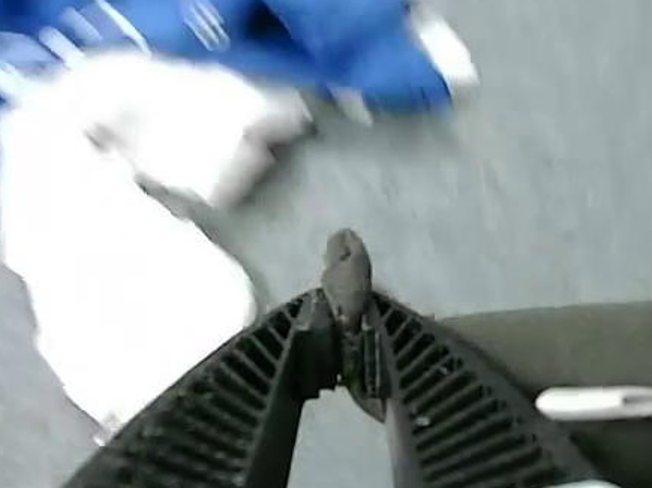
depth from camera for the spot at pixel [165, 331]
=> roughly 34.2 centimeters
Please report the distance between the lens and the spot at pixel [2, 190].
=> roughly 38.3 centimeters
Which sits in front relative to the camera, the spot at pixel [571, 139] or the spot at pixel [421, 431]?
=> the spot at pixel [421, 431]
Say how far the spot at pixel [421, 431] is from the spot at pixel [186, 159].
=> roughly 30.2 centimeters
From the camera, how far is the spot at pixel [186, 159]?
=> roughly 37.3 centimeters
Tell me if the spot at pixel [468, 478] is beyond 3.4 centimeters from the camera. Yes or no?
=> yes
distance camera the spot at pixel [571, 195]
=> roughly 35.6 centimeters
need distance the spot at pixel [2, 190] to the spot at pixel [165, 331]
=> roughly 12.8 centimeters
